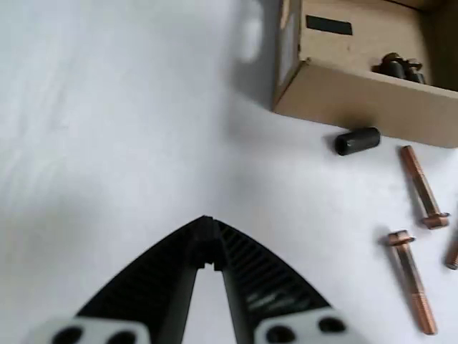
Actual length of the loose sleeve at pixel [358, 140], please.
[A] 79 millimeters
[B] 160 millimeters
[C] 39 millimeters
[C] 39 millimeters
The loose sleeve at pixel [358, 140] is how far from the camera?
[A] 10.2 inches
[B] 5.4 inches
[A] 10.2 inches
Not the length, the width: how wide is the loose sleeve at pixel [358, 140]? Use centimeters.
1.9 centimeters
